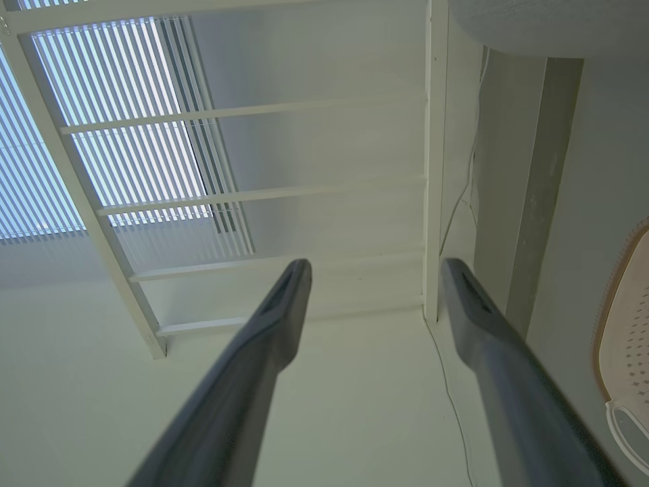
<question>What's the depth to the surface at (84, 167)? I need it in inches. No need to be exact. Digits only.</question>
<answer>36</answer>
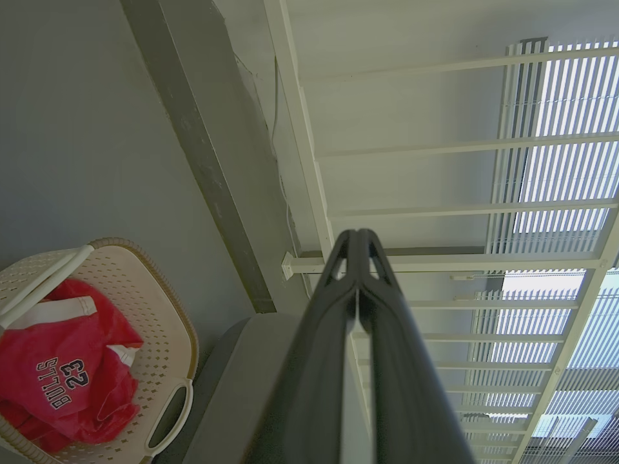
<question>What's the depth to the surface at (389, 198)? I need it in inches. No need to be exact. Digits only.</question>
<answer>44</answer>
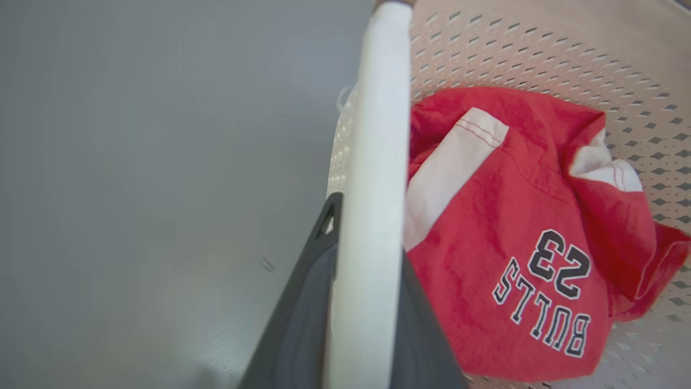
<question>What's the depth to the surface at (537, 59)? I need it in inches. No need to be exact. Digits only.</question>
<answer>6</answer>
